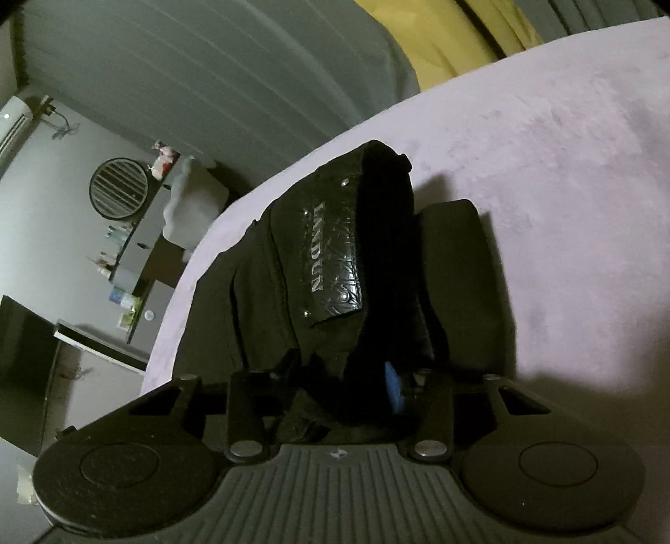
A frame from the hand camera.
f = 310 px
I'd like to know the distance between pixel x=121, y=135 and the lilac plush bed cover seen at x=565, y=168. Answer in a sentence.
The distance is about 94.4 inches.

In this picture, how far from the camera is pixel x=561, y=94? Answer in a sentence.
I'd estimate 6.6 inches.

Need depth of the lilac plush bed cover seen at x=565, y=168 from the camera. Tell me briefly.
5.9 inches from the camera.

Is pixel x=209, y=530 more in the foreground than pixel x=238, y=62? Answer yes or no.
Yes.

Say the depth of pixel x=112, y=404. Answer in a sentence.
That's 61.1 inches.

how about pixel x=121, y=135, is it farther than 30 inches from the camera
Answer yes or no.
Yes.

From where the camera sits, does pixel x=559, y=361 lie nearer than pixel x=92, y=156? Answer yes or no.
Yes.

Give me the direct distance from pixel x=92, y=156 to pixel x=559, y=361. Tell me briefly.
~96.6 inches

